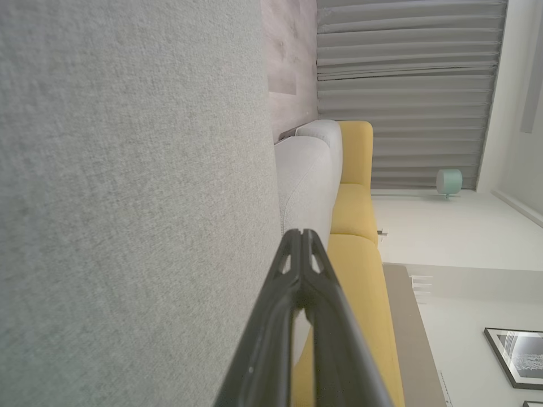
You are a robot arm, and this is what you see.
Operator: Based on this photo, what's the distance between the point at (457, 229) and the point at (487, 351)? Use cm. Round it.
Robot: 120
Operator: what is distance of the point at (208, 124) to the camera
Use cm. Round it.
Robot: 21
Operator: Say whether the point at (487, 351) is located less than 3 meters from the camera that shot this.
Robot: yes
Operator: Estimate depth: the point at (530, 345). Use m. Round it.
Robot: 1.39
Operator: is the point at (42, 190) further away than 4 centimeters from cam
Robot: yes
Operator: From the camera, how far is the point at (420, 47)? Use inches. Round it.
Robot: 117
